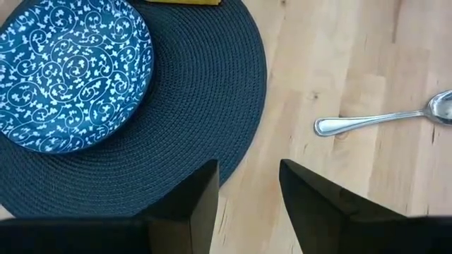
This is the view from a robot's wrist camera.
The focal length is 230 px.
**Question:** If this image were displayed normally, would the cutlery handle at x=330, y=126 show up on the right or left half?
[a] right
[b] left
**Answer:** [a] right

**Question:** Which half of the frame is the worse place to drop a tool that must not touch the cutlery handle at x=330, y=126, left or right?
[a] left
[b] right
**Answer:** [b] right

